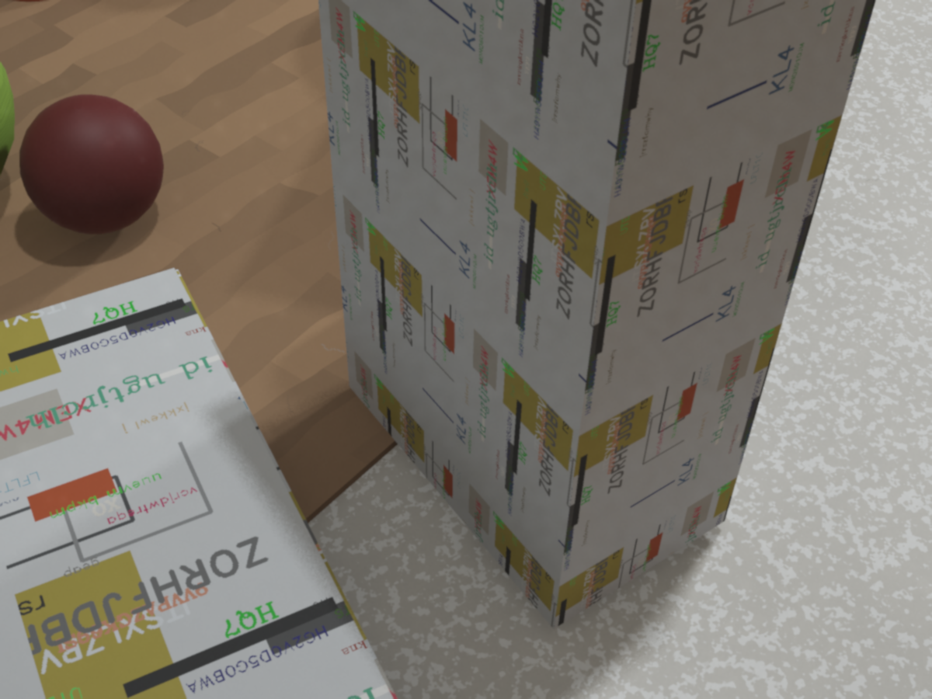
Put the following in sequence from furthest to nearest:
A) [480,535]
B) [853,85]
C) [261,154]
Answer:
[853,85]
[261,154]
[480,535]

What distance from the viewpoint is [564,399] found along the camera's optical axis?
0.801ft

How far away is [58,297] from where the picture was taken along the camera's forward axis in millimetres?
378

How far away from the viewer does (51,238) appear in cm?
39.7

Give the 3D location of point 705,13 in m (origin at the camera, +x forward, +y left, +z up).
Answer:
(0.186, -0.037, 0.051)

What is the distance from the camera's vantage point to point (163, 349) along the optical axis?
0.340m

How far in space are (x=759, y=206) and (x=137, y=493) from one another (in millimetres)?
169

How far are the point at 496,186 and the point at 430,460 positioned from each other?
0.111 m

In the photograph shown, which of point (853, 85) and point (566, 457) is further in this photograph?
point (853, 85)

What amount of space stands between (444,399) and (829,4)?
13.4 cm

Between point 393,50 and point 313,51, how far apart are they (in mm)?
243

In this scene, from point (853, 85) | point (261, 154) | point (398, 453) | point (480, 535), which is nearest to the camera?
point (480, 535)

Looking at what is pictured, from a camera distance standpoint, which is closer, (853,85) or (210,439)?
(210,439)

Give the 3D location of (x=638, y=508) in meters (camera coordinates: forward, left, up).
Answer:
(0.285, -0.041, -0.037)

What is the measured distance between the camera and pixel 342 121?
27.9cm

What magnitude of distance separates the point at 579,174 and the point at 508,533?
12.0cm

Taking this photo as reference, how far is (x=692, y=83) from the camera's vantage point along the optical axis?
0.195m

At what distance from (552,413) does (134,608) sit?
0.363 feet

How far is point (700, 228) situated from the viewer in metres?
0.224

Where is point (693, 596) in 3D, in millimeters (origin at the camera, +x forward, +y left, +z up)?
(311, -58, -63)

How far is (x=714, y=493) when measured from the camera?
30.7 cm

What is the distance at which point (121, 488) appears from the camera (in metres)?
0.306

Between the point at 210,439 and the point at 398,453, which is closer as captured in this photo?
the point at 210,439
